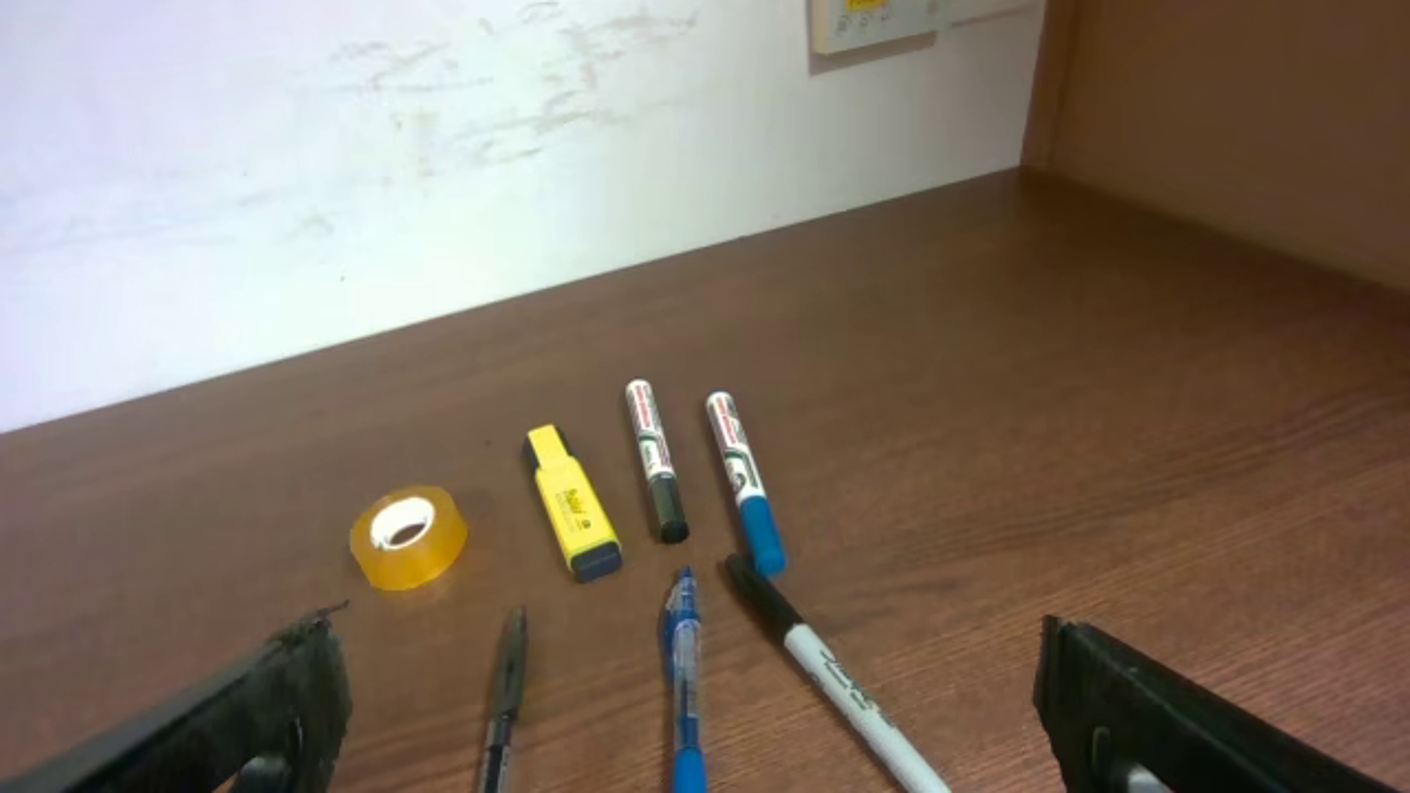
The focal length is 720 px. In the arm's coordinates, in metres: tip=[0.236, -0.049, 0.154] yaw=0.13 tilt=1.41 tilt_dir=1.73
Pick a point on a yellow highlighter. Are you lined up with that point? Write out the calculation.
Yellow highlighter: pixel (580, 520)
Where the gripper would land if it went straight down: below the picture
Gap right in the picture ≈ -0.081 m
Gap up in the picture ≈ 0.193 m
Picture right, in the arm's axes = (cos(yaw), sin(yaw)) = (cos(0.13), sin(0.13)) = (0.992, 0.130)
Picture up, in the arm's axes = (-sin(yaw), cos(yaw)) = (-0.130, 0.992)
Move = gap right × picture right + gap up × picture up = -0.081 × (0.992, 0.130) + 0.193 × (-0.130, 0.992) = (-0.105, 0.181) m
Goal = tip + move = (0.236, -0.049) + (-0.105, 0.181) = (0.131, 0.132) m
Distance to move = √((-0.105)² + 0.181²) = 0.209 m
Lined up (within 0.02 m)? 0.209 ≥ 0.02, so no
